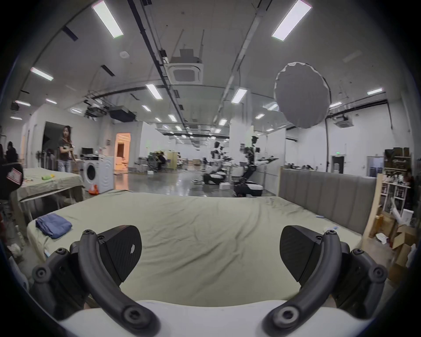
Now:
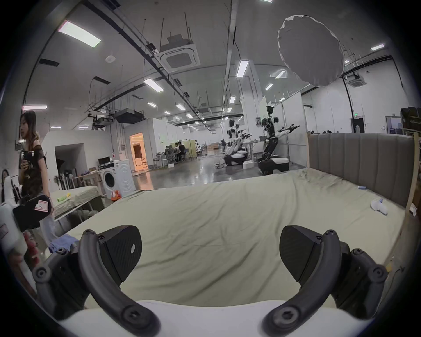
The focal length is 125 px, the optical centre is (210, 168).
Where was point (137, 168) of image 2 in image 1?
[117, 167]
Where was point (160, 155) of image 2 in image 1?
[142, 160]
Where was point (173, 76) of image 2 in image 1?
[174, 87]
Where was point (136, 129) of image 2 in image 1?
[125, 128]
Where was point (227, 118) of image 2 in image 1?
[213, 138]
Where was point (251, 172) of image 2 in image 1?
[226, 193]
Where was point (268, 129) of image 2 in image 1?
[248, 157]
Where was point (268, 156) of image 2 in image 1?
[244, 181]
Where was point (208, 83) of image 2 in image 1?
[204, 101]
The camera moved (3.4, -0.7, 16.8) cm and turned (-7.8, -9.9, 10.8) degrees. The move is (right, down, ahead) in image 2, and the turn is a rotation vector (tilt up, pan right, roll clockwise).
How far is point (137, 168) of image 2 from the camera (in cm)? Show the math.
Same point in image 1: (117, 167)
Lens distortion: too large to triangulate
Depth ≈ 733.6 cm
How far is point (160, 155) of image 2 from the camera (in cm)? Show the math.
Same point in image 1: (142, 160)
Lens distortion: too large to triangulate
Depth ≈ 700.3 cm
